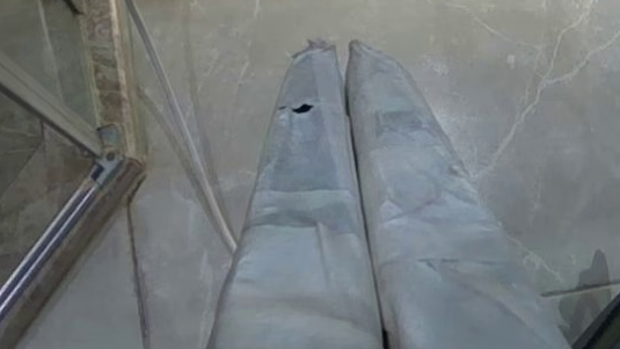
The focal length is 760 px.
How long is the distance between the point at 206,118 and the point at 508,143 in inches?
9.53

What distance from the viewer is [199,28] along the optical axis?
0.61 metres

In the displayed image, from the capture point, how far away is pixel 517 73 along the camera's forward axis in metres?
0.62

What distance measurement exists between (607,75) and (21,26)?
0.46 metres

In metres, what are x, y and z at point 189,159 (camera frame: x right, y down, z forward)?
(-0.098, -0.012, 0.587)

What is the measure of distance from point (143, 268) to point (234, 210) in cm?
8.1

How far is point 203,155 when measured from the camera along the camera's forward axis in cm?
58.9

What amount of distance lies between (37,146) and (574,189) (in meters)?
0.41

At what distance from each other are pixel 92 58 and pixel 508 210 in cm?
34.3

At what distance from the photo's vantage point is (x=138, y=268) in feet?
1.85

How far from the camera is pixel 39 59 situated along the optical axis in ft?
1.43

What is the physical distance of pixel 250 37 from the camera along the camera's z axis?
24.12 inches

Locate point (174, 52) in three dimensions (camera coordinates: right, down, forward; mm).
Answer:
(-115, -100, 604)

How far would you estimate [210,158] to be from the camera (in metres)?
0.59

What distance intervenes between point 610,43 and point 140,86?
391 mm

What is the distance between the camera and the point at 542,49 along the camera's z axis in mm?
629

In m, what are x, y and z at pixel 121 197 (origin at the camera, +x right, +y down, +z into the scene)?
(-0.146, 0.017, 0.565)

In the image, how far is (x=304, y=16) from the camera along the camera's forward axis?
0.62 m

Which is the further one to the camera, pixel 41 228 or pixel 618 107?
pixel 618 107
